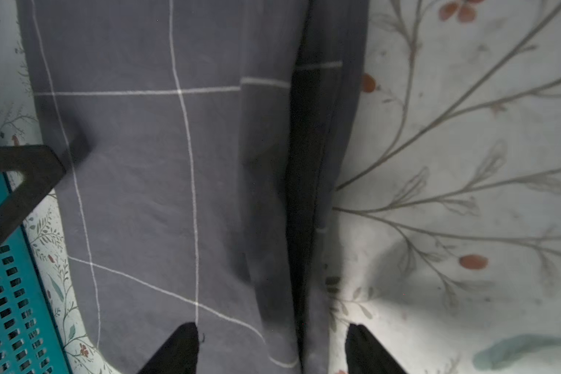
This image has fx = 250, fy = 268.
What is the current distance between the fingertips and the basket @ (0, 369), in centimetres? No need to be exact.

The straight-line distance between the gripper tips and the basket @ (0, 369) is 29 cm.

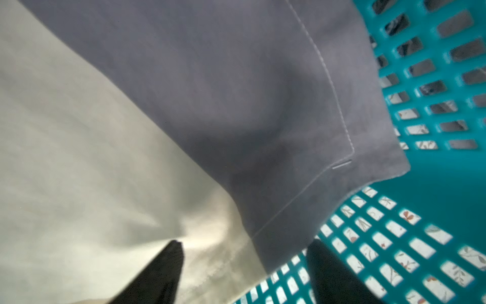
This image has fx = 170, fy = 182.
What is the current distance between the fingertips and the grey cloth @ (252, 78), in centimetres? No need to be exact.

The straight-line distance between the gripper tips and the grey cloth @ (252, 78) is 8 cm.

